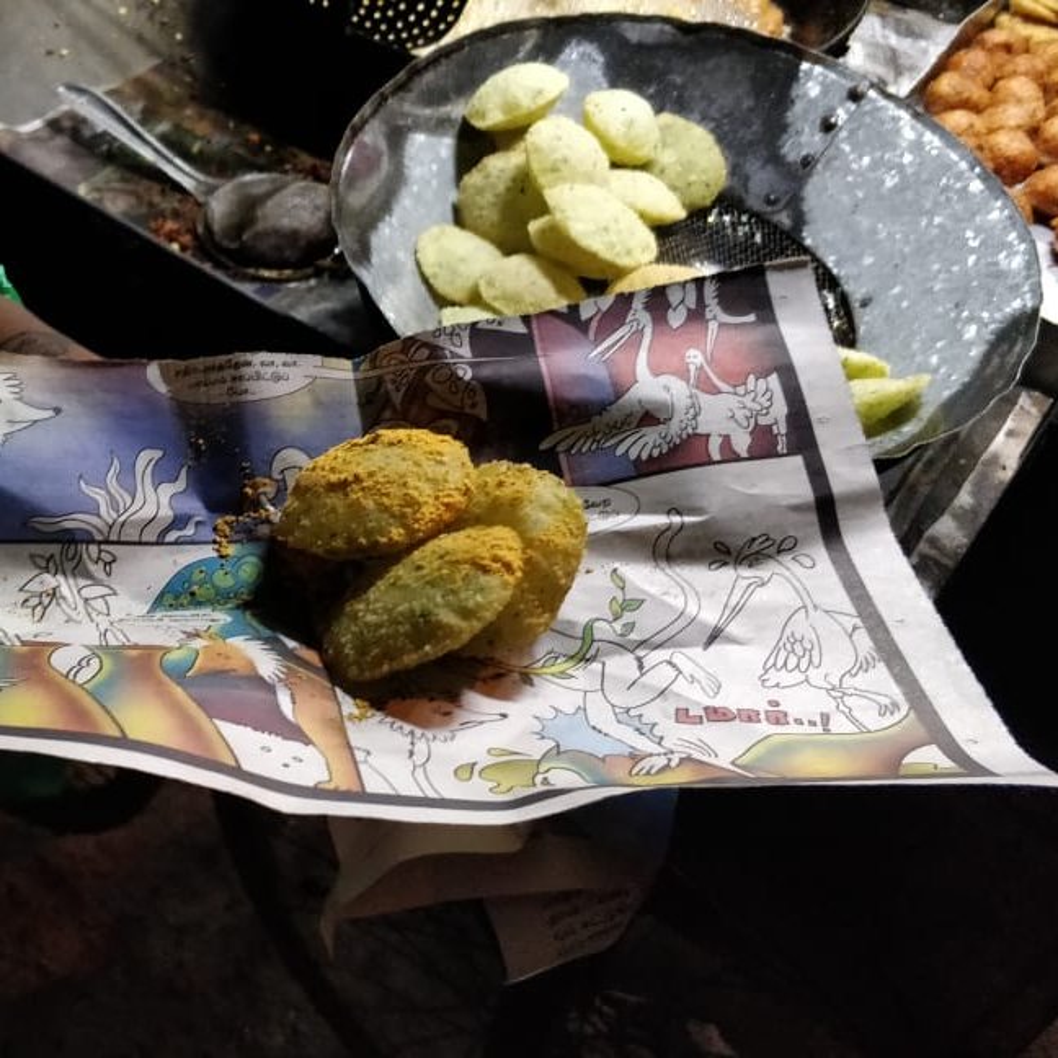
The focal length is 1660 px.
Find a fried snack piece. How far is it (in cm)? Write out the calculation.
Pixel: (425, 604)
Edge pixels: (327, 666), (520, 541)
Size in pixels = √((520 − 327)² + (666 − 541)²) = 230 px
Actual size ≈ 7.8 cm
Distance = focal length × actual size / size in pixels = 1660 × 7.8 / 230 = 56.3 cm
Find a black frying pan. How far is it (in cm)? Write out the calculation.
Pixel: (782, 188)
Edge pixels: (371, 100), (1037, 266)
Size in pixels = √((1037 − 371)² + (266 − 100)²) = 686 px
Actual size ≈ 32.9 cm
Distance = focal length × actual size / size in pixels = 1660 × 32.9 / 686 = 79.6 cm
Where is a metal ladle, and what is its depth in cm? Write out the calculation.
Pixel: (232, 204)
Edge pixels: (59, 90), (330, 260)
Size in pixels = √((330 − 59)² + (260 − 90)²) = 320 px
Actual size ≈ 15.9 cm
Distance = focal length × actual size / size in pixels = 1660 × 15.9 / 320 = 82.5 cm
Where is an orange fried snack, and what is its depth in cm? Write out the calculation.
Pixel: (377, 495)
Edge pixels: (275, 529), (471, 462)
Size in pixels = √((471 − 275)² + (529 − 462)²) = 207 px
Actual size ≈ 7.3 cm
Distance = focal length × actual size / size in pixels = 1660 × 7.3 / 207 = 58.5 cm
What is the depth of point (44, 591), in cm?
57.6
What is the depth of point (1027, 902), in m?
0.782
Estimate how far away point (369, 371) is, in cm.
62.3
